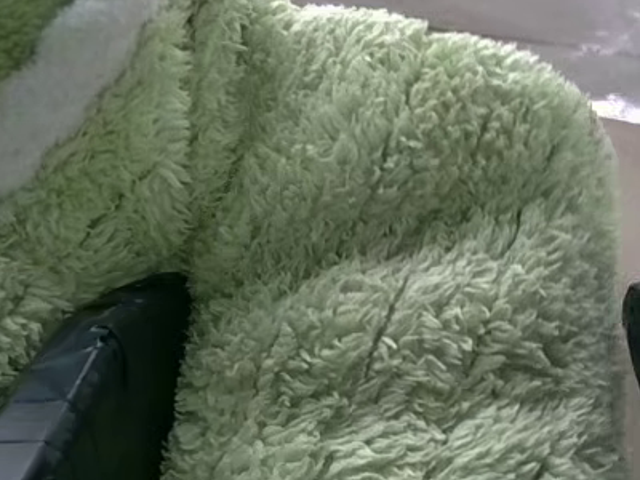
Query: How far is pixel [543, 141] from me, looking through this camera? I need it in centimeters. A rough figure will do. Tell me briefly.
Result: About 9 cm.
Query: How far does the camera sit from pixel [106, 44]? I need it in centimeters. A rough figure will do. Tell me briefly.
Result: I'd estimate 8 cm.
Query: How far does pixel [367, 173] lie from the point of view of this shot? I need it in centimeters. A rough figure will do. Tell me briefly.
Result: It's roughly 9 cm from the lens.
